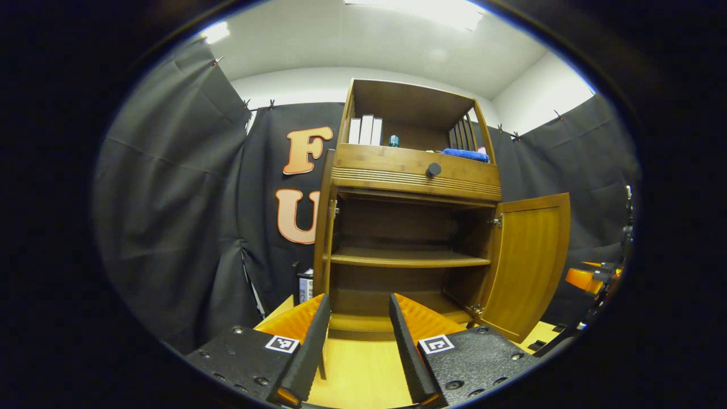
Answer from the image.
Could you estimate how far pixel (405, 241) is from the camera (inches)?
32.9 inches
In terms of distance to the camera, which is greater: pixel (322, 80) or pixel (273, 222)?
Pixel (322, 80)
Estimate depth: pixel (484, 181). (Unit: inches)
19.8 inches
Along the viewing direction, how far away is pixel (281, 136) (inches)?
39.6 inches
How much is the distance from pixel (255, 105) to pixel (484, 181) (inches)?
65.4 inches
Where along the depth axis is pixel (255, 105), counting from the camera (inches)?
42.7 inches
